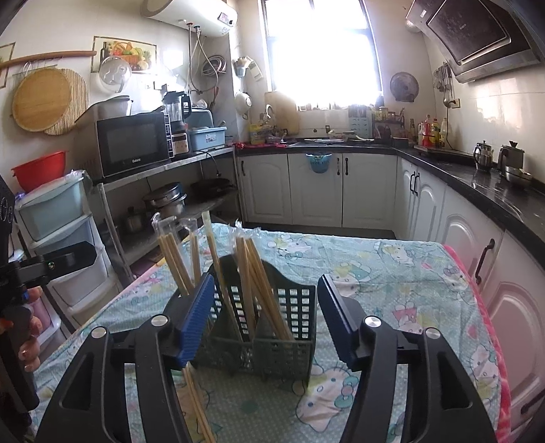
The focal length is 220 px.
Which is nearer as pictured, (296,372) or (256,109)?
(296,372)

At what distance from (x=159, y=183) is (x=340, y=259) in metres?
1.40

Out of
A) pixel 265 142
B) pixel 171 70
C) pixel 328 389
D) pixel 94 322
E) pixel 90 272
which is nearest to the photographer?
pixel 328 389

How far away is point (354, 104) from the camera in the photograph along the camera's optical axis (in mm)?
1753

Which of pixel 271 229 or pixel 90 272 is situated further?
pixel 271 229

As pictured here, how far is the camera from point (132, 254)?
0.88 meters

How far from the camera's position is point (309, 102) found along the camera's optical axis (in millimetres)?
1924

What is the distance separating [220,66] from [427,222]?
2.00 m

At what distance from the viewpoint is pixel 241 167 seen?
1.75m

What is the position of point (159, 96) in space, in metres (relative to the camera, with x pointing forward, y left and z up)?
(1.297, 0.846, 0.952)

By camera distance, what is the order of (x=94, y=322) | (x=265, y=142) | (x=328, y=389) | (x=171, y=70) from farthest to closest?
1. (x=265, y=142)
2. (x=171, y=70)
3. (x=94, y=322)
4. (x=328, y=389)

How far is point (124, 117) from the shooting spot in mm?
734

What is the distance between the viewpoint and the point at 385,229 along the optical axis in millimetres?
1571

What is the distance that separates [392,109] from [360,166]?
821 mm

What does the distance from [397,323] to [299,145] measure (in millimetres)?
1515

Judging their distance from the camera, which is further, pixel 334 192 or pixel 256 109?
pixel 256 109

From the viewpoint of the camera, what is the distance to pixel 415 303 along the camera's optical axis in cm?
32.1

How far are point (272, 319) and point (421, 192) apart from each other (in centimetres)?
103.7

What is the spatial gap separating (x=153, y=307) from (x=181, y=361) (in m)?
0.40

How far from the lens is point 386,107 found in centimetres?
162.8

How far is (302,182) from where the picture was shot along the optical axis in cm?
164.3

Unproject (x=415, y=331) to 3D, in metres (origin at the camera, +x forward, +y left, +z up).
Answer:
(0.267, -0.235, -0.178)

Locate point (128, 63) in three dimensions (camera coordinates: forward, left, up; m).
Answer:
(0.889, 0.915, 1.028)
